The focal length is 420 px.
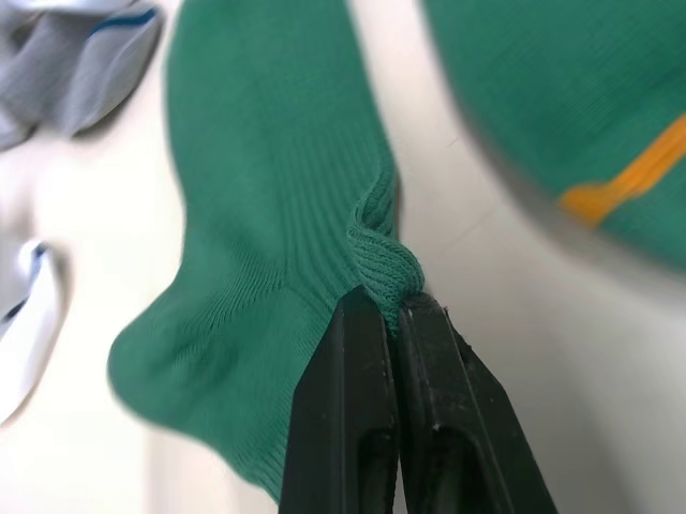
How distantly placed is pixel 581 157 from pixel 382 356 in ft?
0.20

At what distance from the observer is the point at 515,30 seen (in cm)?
9.8

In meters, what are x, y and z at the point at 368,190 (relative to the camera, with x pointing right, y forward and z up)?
(0.007, 0.111, 0.017)

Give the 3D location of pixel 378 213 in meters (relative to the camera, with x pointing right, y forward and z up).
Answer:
(0.009, 0.107, 0.011)

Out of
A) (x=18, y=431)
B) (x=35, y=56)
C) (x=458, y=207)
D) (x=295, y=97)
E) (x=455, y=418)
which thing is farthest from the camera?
(x=35, y=56)

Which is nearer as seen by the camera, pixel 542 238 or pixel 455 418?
pixel 455 418

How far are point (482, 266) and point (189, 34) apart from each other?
0.510 ft

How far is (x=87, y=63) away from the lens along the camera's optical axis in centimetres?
20.8

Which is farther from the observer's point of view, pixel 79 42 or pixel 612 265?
pixel 79 42

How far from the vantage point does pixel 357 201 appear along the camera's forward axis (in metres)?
0.11

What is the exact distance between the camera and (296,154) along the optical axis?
0.13m

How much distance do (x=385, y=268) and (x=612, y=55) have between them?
0.210 feet

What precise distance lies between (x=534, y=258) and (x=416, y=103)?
2.18 inches

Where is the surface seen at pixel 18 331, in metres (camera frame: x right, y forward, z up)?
(-0.137, 0.178, -0.032)

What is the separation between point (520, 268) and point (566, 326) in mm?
15

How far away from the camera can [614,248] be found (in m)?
0.08

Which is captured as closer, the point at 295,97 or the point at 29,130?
the point at 295,97

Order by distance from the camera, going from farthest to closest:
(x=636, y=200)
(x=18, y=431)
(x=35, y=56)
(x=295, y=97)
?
(x=35, y=56), (x=18, y=431), (x=295, y=97), (x=636, y=200)

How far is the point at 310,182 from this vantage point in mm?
123

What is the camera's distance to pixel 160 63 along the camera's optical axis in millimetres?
202

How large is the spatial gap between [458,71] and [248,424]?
4.04 inches

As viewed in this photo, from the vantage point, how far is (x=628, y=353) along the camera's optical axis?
0.08 metres

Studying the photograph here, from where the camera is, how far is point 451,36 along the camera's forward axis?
110mm
